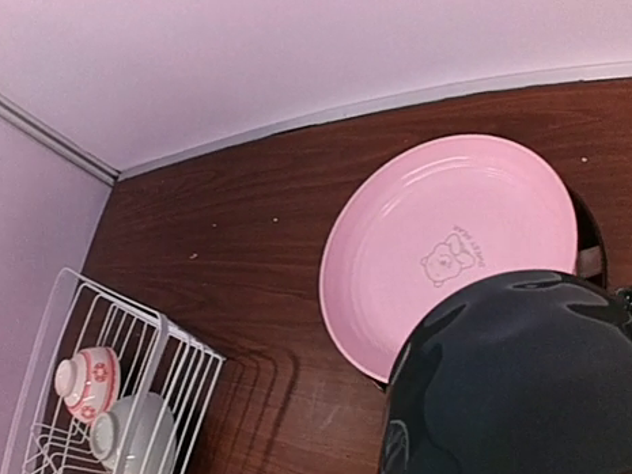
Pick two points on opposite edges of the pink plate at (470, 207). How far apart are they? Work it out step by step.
Actual size ≈ 19.9 cm
Edges: (322, 308), (555, 173)
Apparent size = √((555 - 322)² + (308 - 173)²) = 269 px
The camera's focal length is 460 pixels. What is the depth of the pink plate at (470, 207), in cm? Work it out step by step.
Depth = focal length × actual size / apparent size = 460 × 19.9 / 269 = 34.0 cm
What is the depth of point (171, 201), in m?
0.655
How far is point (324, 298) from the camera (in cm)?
35.7
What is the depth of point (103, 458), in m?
0.388
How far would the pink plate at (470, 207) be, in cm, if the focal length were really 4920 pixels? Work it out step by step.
Depth = focal length × actual size / apparent size = 4920 × 19.9 / 269 = 364.0 cm
